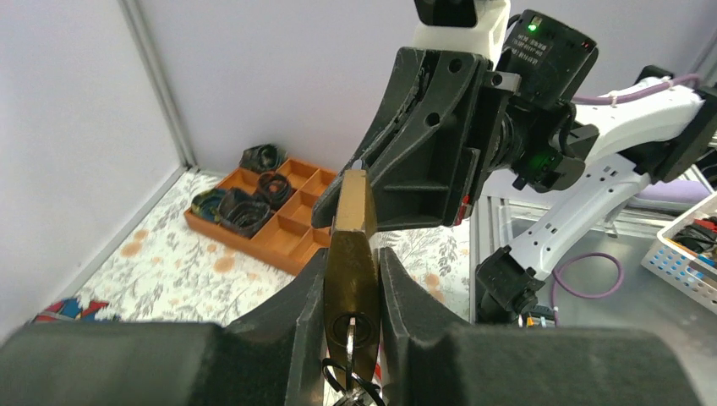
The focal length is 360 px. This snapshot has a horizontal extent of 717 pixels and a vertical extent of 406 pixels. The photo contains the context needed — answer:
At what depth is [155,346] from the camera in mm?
33

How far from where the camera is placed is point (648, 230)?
0.785 metres

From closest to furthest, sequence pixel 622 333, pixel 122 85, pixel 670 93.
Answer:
pixel 622 333 < pixel 670 93 < pixel 122 85

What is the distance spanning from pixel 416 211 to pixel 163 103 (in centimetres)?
82.5

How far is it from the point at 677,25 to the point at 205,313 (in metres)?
0.905

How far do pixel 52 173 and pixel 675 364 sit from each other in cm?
80.7

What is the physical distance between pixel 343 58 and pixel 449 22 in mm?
529

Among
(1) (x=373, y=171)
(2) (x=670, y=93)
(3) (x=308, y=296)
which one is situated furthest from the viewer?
(2) (x=670, y=93)

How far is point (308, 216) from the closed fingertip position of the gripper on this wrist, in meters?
0.647

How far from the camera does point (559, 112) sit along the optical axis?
0.274m

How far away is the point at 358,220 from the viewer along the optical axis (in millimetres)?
108

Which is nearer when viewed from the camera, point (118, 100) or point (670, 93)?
point (670, 93)

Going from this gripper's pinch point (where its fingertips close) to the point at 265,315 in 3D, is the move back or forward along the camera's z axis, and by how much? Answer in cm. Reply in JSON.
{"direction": "back", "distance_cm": 7.1}

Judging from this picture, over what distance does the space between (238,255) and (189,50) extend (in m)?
0.441

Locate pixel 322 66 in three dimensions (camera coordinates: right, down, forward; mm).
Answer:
(-75, -281, 725)

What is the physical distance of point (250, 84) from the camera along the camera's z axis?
78.3 centimetres

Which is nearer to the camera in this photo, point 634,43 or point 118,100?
point 634,43

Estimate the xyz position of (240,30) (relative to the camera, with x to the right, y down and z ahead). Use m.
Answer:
(-0.234, -0.346, 0.705)

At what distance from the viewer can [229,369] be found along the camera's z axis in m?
0.037

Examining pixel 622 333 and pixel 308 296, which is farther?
pixel 308 296

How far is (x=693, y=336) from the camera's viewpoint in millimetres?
610

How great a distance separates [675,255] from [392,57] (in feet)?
2.064

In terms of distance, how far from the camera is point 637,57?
61.0cm

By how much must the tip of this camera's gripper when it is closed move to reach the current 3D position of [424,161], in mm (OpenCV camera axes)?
(38, -44, 55)

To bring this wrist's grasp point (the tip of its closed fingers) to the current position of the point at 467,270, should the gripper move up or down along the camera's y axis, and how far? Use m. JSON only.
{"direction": "down", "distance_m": 0.104}

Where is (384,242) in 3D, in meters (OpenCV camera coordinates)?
(0.049, 0.073, 0.749)

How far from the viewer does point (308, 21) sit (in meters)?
0.672
